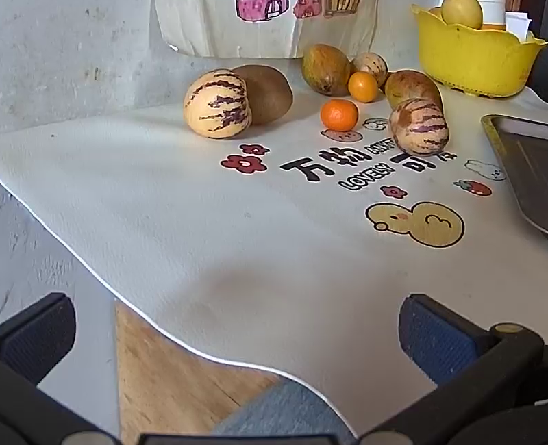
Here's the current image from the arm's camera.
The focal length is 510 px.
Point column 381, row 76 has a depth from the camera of 56.1 cm.
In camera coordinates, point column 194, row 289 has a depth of 22.3 cm.
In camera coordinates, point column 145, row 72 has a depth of 41.7 cm.
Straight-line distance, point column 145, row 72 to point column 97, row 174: 15.0 cm.
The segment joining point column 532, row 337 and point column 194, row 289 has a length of 15.7 cm.
